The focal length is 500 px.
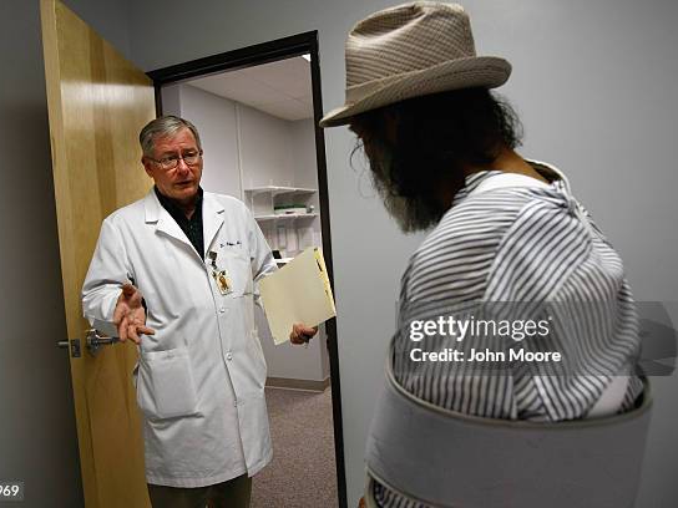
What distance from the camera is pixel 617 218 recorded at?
5.35ft

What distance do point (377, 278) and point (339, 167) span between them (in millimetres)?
451

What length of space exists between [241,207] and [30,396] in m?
0.99

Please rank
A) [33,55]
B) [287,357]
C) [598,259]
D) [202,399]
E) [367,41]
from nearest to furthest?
[598,259] → [367,41] → [202,399] → [33,55] → [287,357]

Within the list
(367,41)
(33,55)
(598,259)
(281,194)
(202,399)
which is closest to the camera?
(598,259)

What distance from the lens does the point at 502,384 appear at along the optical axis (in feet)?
1.82

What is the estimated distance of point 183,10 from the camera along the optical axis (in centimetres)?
215

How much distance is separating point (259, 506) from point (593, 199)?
1865 millimetres

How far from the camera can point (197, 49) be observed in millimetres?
2137

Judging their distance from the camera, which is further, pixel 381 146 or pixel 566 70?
pixel 566 70

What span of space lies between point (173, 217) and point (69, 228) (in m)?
0.31

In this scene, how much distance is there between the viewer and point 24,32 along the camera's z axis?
1777 mm

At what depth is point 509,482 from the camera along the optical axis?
0.58 metres

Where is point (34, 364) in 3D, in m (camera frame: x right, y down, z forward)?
(-1.08, 0.39, 1.73)

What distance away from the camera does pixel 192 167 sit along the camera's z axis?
1578 millimetres

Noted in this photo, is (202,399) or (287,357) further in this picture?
(287,357)

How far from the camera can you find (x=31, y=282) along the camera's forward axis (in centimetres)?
174

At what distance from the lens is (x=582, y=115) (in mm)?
1636

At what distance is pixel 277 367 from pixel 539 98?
3.17 metres

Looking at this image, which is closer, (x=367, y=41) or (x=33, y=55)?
(x=367, y=41)

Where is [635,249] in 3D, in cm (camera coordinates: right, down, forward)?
(95, -1, 162)

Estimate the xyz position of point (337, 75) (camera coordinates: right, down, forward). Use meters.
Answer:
(-0.01, -0.68, 1.89)

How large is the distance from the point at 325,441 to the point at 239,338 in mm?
1629
